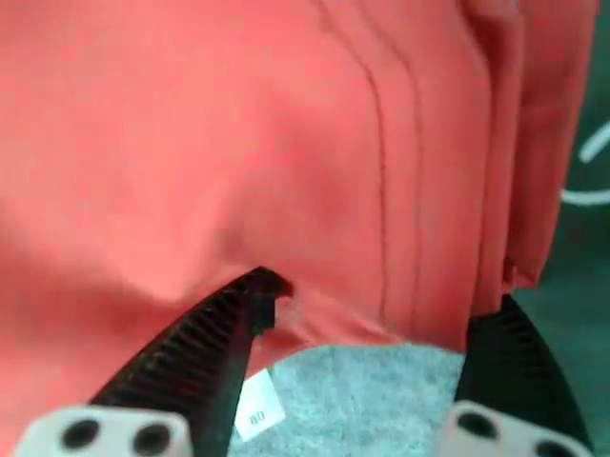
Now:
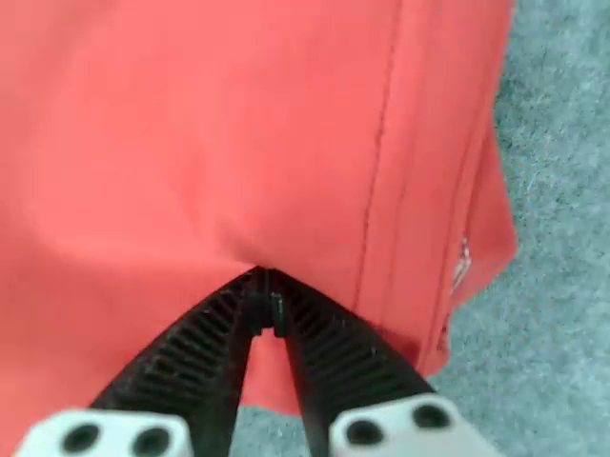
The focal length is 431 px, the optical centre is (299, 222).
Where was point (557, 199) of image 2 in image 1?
out of view
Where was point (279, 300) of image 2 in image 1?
moved
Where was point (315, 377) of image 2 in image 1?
on the gripper
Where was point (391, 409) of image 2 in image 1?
on the gripper
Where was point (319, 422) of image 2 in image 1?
on the gripper
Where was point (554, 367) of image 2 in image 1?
out of view
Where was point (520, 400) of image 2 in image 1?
out of view
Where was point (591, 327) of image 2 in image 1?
out of view
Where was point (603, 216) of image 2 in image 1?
out of view
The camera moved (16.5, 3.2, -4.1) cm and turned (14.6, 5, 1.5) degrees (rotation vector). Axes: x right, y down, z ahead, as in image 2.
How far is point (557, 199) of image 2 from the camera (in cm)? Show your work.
Match in image 1: out of view, so can't triangulate
Estimated depth ≈ 16.5 cm
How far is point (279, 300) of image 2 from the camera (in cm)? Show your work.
Match in image 1: it moved, so can't triangulate
Estimated depth ≈ 12.1 cm
